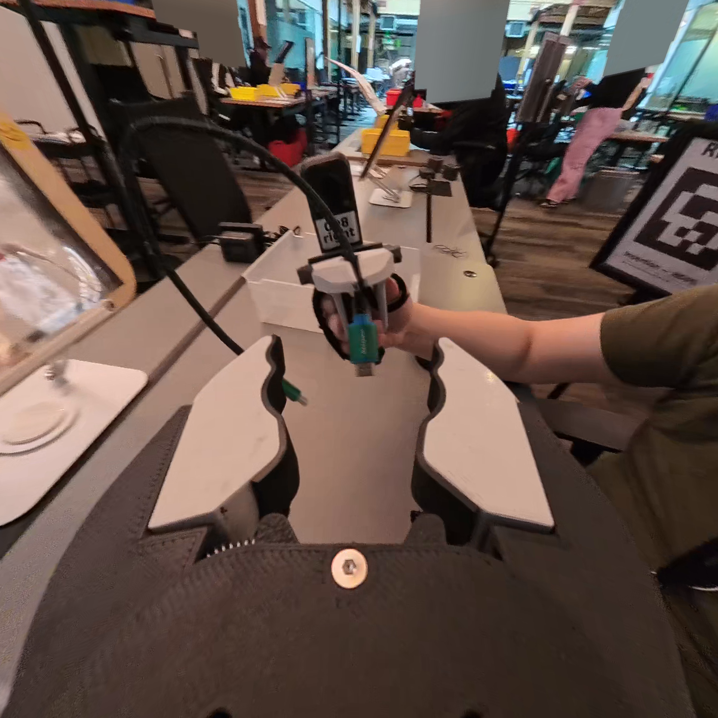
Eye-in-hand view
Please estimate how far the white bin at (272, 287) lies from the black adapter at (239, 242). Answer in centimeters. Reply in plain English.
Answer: The distance separating the white bin at (272, 287) and the black adapter at (239, 242) is roughly 29.2cm.
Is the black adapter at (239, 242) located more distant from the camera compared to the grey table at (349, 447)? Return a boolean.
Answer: True
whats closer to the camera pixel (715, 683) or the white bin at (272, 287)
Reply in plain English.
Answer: Of the white bin at (272, 287) and pixel (715, 683), the one nearer the lens is pixel (715, 683).
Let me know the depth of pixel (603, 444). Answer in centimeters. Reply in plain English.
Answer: The camera sees pixel (603, 444) at a depth of 55.2cm.
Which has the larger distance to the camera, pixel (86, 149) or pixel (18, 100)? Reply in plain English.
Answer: As for pixel (86, 149) and pixel (18, 100), the farther away is pixel (18, 100).
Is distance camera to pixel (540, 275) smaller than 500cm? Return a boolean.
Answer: True
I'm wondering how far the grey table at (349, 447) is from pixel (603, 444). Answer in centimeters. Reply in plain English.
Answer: The estimated distance from the grey table at (349, 447) to pixel (603, 444) is 48.6cm.
